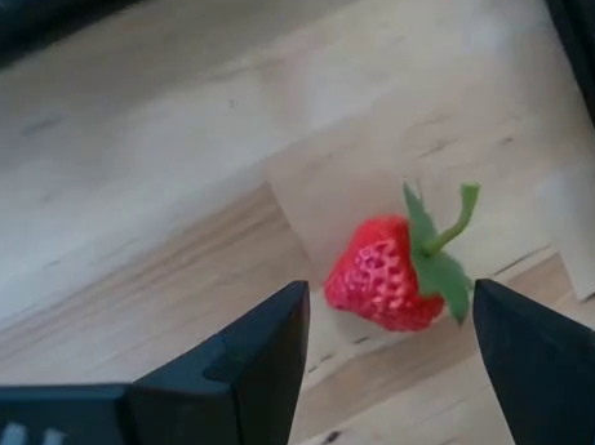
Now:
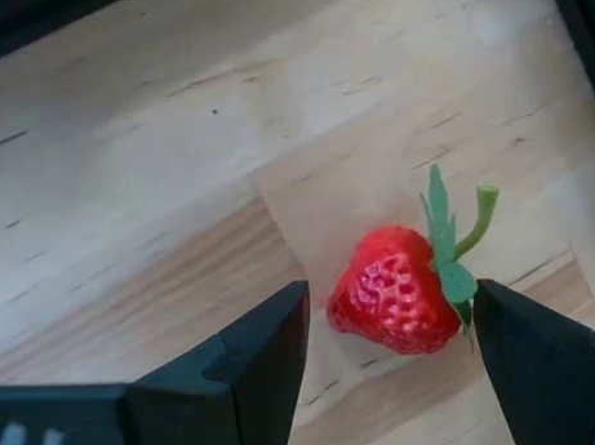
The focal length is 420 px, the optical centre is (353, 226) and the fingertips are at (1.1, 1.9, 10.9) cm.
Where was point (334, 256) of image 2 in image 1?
[335, 238]
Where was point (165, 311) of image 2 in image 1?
[179, 283]
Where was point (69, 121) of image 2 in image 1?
[98, 110]
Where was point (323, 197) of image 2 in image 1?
[326, 185]
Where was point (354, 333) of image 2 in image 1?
[347, 310]
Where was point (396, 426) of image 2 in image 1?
[387, 397]
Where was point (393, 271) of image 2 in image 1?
[383, 254]
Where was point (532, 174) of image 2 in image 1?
[521, 172]
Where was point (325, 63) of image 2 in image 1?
[335, 61]
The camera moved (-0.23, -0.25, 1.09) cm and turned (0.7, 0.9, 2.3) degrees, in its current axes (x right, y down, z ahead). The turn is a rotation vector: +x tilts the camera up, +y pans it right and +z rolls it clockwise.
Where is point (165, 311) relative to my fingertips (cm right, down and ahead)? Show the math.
In image 1: (179, 283)
Lens distortion: small
With the camera's turn undone = (179, 283) rotated by (-0.7, -0.9, -2.3) degrees = (173, 296)
Shift in y = 296 − 311 = -15 px
Pixels from centre = 296 − 226 = 70 px
Depth = (focal length × move down − pixels from centre × move ahead) / shift = (420 × (-0.25) − 70 × 1.09) / (-15) = (-105 − 76.3) / (-15) = -181.3 / (-15) = 12.1 cm
Right of the camera = (x − centre x) × depth / focal length = (165 − 353) × 12.1 / 420 = -5.4 cm
Down from the camera = (y − centre y) × depth / focal length = (311 − 226) × 12.1 / 420 = 2.4 cm
Offset = (right, down, depth) − fingertips = (-5.4, 2.4, 12.1) − (1.1, 1.9, 10.9) = (-6.5, 0.5, 1.2) cm
Would the fingertips close on that exact spot? no
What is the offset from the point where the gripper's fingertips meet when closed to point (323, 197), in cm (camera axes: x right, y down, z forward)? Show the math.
In image 1: (326, 185)
Lens distortion: small
With the camera's turn undone = (326, 185) rotated by (-0.7, -0.9, -2.3) degrees = (318, 191)
Shift in y = 191 − 197 = -6 px, too small to triangulate
Estimated depth ≈ 11.8 cm
Right of the camera = (x − centre x) × depth / focal length = (323 − 353) × 11.8 / 420 = -0.8 cm
Down from the camera = (y − centre y) × depth / focal length = (197 − 226) × 11.8 / 420 = -0.8 cm
Offset = (right, down, depth) − fingertips = (-0.8, -0.8, 11.8) − (1.1, 1.9, 10.9) = (-1.9, -2.7, 0.9) cm
Would the fingertips close on that exact spot? no
